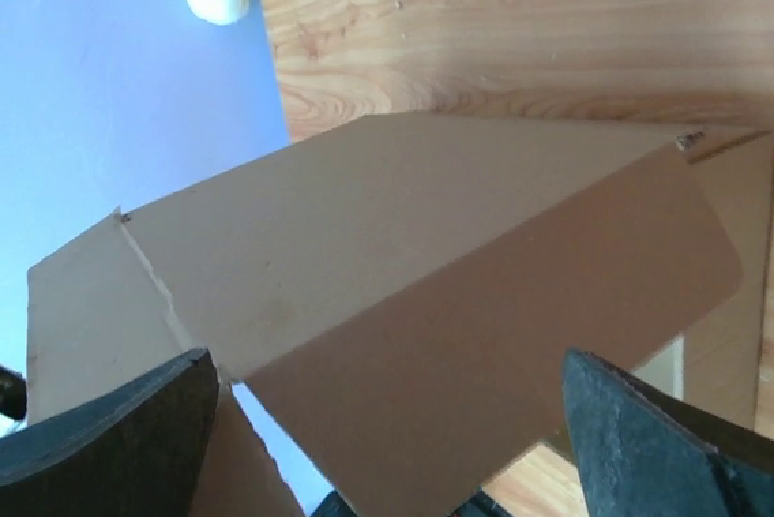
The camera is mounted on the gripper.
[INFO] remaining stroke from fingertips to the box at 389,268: 3.1 cm.
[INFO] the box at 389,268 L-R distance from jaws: 0.6 cm to the right.
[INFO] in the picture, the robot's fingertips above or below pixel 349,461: Above.
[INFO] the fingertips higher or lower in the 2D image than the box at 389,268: Lower.
